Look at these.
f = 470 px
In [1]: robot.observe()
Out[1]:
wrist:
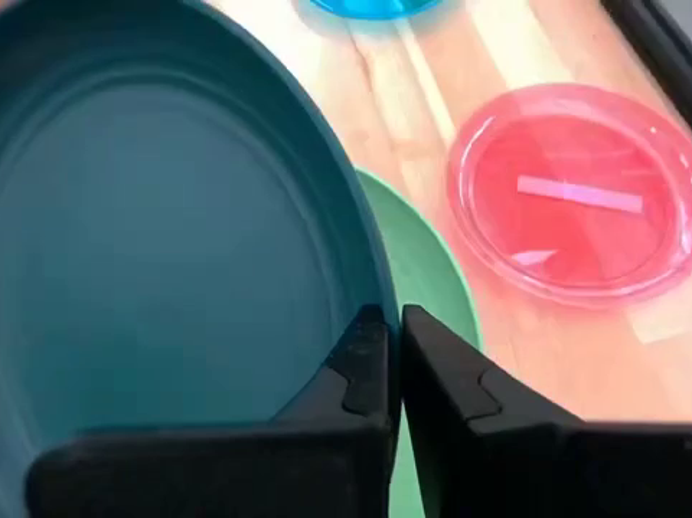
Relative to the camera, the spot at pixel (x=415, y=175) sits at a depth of 12 inches.
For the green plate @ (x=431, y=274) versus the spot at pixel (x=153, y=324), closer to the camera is the spot at pixel (x=153, y=324).
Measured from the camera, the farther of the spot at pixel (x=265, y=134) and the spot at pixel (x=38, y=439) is the spot at pixel (x=38, y=439).
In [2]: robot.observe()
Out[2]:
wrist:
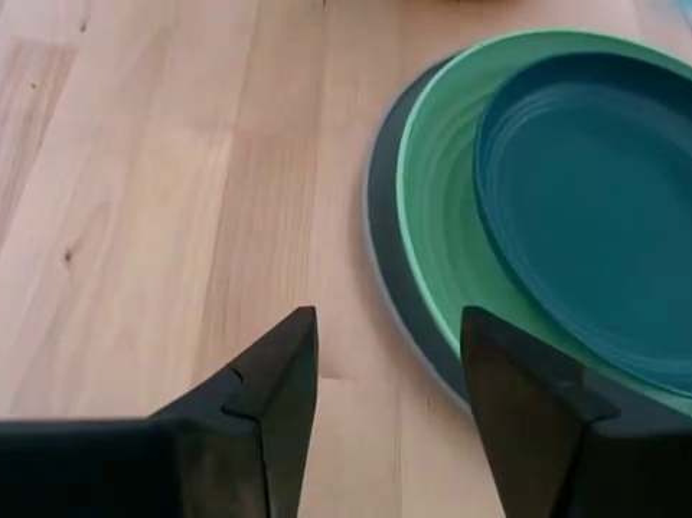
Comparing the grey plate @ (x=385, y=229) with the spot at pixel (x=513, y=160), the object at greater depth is the spot at pixel (x=513, y=160).
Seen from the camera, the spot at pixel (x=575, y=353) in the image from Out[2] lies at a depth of 8 inches.
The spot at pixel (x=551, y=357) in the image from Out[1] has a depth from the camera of 10 inches.
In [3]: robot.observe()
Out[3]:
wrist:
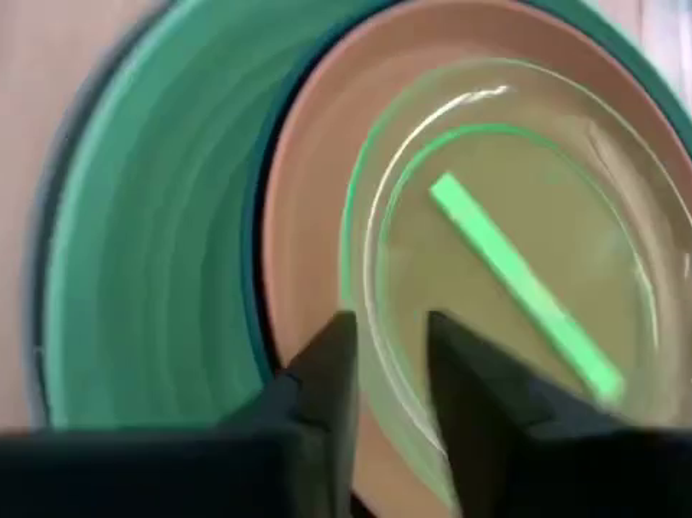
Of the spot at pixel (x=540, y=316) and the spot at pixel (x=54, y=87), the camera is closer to the spot at pixel (x=54, y=87).
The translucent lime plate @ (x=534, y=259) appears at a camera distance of 7 inches.
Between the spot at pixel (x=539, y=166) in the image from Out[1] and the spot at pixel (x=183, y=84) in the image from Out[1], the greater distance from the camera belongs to the spot at pixel (x=539, y=166) in the image from Out[1].
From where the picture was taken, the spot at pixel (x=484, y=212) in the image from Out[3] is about 7 inches away.
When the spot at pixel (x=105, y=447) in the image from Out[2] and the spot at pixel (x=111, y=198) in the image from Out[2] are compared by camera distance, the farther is the spot at pixel (x=111, y=198) in the image from Out[2].
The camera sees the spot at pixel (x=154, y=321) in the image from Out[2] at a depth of 8 inches.
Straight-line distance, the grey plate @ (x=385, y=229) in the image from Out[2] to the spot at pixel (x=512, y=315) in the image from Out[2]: 3 inches.
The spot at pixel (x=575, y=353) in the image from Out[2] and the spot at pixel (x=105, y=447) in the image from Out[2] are 8 inches apart.
